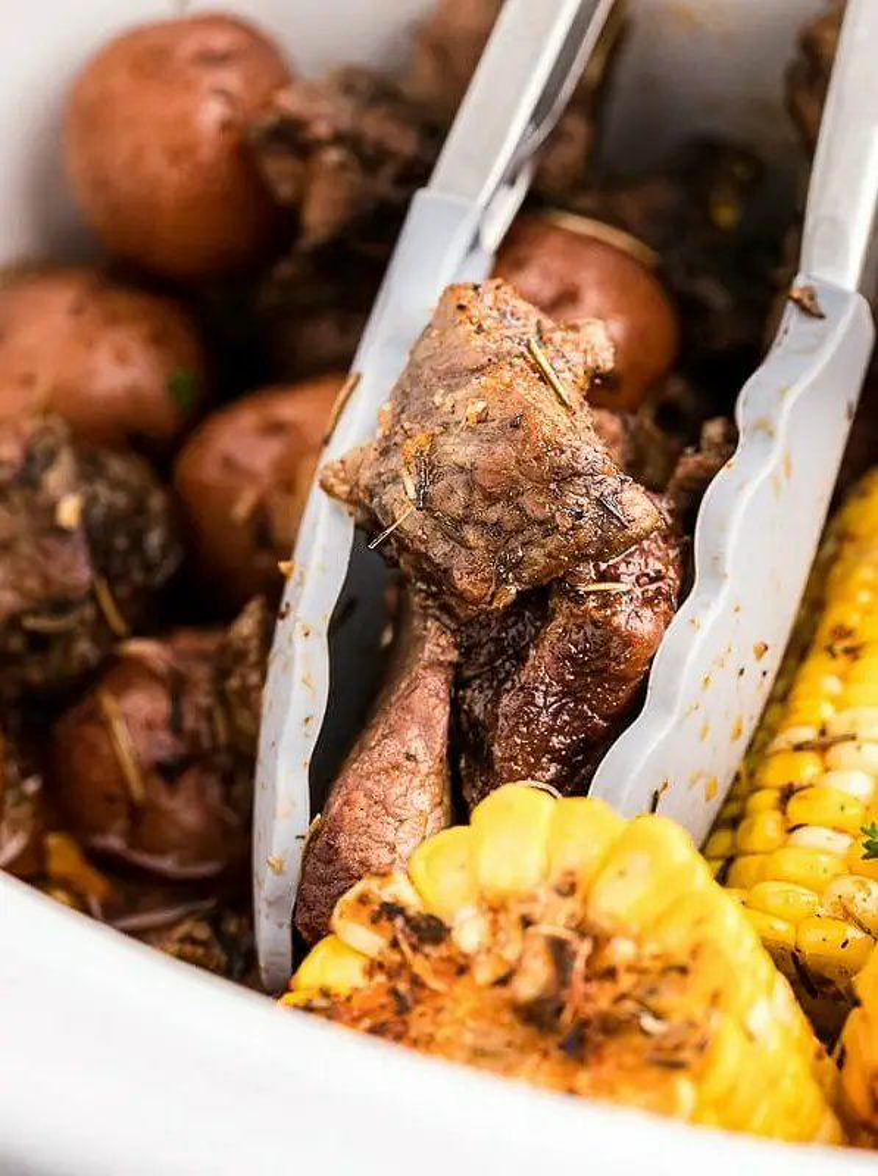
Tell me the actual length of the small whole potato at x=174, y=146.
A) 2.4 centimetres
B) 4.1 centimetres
B
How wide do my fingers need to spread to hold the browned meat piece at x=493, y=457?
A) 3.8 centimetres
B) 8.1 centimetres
A
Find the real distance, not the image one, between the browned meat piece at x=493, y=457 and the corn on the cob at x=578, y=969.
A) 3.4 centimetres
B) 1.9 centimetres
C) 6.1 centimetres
C
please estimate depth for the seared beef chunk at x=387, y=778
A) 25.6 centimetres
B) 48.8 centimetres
A
